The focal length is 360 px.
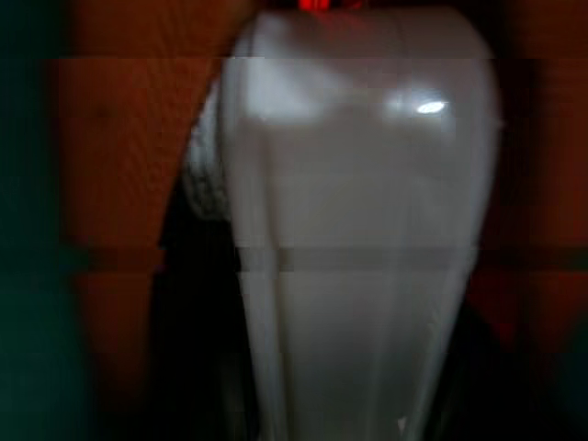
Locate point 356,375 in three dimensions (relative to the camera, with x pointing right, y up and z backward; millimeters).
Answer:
(10, -26, -61)

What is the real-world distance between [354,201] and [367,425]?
42 mm

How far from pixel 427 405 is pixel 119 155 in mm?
66

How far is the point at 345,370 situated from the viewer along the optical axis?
6.1 centimetres

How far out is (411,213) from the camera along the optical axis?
0.053 metres

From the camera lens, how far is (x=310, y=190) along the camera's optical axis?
5.2cm

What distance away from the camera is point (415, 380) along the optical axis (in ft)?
0.200

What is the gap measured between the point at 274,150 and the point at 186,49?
2.1 cm

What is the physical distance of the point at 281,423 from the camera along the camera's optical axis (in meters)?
0.063

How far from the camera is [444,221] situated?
53 mm

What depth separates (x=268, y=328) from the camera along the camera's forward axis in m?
0.058

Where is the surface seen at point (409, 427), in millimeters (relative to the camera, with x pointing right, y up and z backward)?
(21, -37, -65)

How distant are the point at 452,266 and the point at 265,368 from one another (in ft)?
0.112

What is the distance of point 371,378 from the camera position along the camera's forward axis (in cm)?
6.1

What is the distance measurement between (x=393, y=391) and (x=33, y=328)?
0.058 meters

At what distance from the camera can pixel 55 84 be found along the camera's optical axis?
0.053 m

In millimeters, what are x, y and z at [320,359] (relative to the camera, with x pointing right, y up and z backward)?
(4, -23, -60)

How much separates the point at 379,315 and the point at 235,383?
2.5 cm
